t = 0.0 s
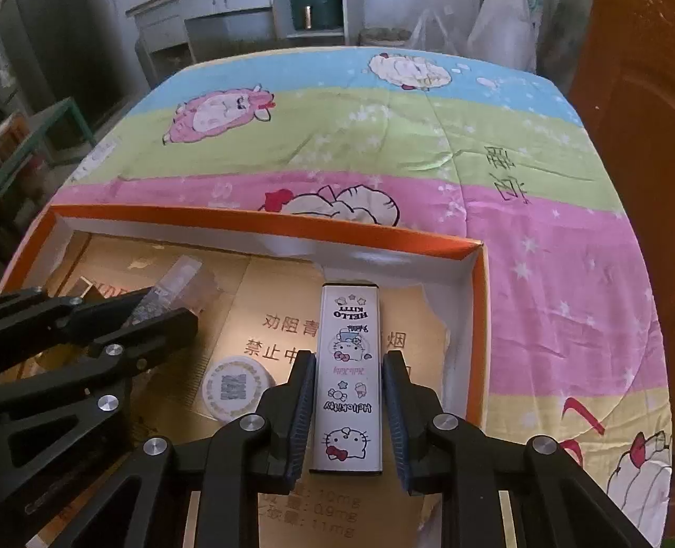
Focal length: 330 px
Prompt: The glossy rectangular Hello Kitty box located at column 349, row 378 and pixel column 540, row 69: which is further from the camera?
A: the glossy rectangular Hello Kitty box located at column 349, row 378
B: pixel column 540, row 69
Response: B

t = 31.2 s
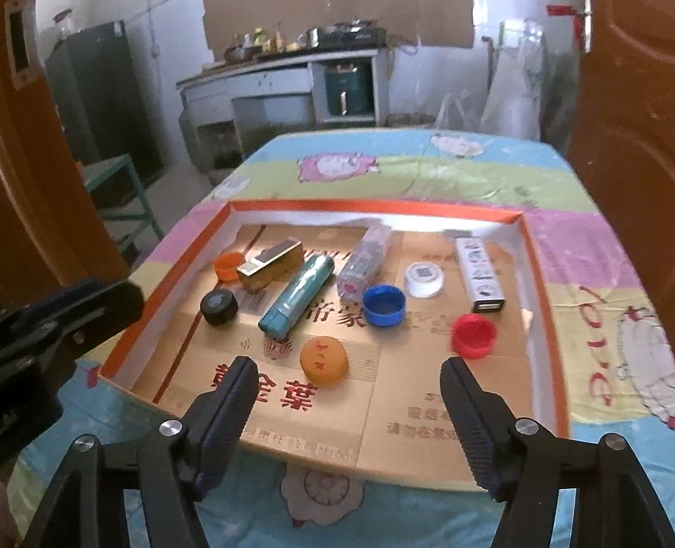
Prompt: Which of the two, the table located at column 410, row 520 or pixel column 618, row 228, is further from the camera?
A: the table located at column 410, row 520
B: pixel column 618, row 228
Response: B

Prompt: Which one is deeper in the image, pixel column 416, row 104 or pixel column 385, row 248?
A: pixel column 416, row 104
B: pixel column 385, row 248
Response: A

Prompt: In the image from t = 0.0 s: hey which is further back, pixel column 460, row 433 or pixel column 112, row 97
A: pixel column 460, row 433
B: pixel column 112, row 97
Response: B

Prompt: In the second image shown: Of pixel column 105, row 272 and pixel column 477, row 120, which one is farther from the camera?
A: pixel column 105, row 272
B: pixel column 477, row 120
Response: B

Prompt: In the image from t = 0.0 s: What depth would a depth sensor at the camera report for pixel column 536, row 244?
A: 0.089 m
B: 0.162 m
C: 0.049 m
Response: B

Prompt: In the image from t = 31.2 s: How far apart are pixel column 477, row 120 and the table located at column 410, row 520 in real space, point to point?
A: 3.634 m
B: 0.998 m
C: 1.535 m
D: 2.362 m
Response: C

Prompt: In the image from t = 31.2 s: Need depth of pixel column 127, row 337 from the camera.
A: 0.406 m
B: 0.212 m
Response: B

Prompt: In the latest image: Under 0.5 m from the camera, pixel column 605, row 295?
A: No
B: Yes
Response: B

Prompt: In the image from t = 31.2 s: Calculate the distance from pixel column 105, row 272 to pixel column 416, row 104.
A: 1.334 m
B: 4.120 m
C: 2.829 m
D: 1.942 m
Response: D

